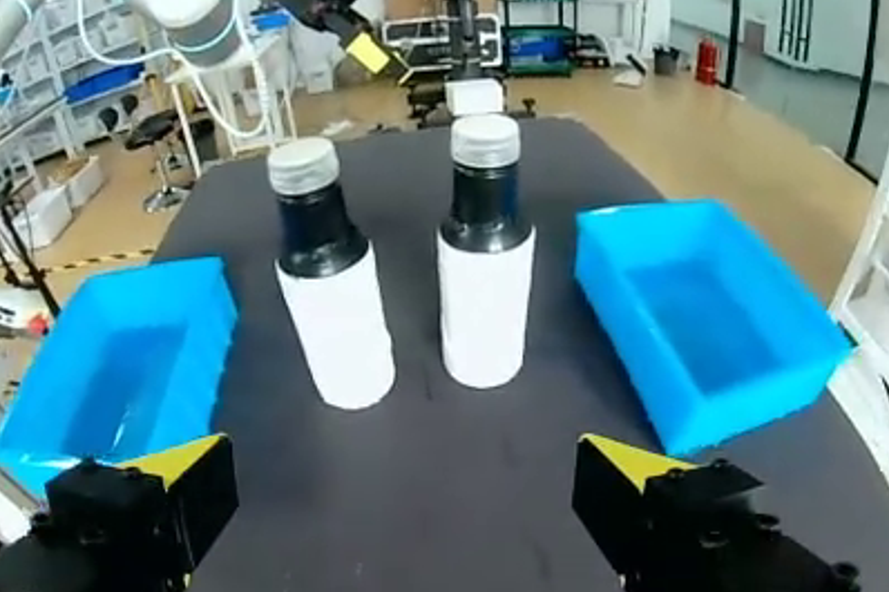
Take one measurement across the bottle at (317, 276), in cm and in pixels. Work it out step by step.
Real span ≈ 6.0 cm
Endpoints: (279, 284), (373, 266)
Apparent span = √((373 - 279)² + (284 - 266)²) = 96 px
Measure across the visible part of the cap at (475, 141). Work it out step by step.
Real span ≈ 3.7 cm
Endpoints: (452, 141), (519, 141)
Apparent span = 519 - 452 = 67 px
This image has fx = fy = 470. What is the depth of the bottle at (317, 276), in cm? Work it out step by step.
Distance = focal length · real span / apparent span = 470 · 6.0 / 96 = 29.4 cm
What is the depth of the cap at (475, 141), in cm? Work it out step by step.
Distance = focal length · real span / apparent span = 470 · 3.7 / 67 = 26.0 cm
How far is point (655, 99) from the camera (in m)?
3.227
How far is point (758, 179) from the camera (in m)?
2.167
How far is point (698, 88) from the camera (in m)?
3.538
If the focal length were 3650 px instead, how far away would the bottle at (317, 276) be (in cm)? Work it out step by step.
Distance = focal length · real span / apparent span = 3650 · 6.0 / 96 = 228.1 cm
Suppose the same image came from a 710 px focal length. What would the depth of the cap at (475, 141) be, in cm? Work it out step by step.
Distance = focal length · real span / apparent span = 710 · 3.7 / 67 = 39.2 cm
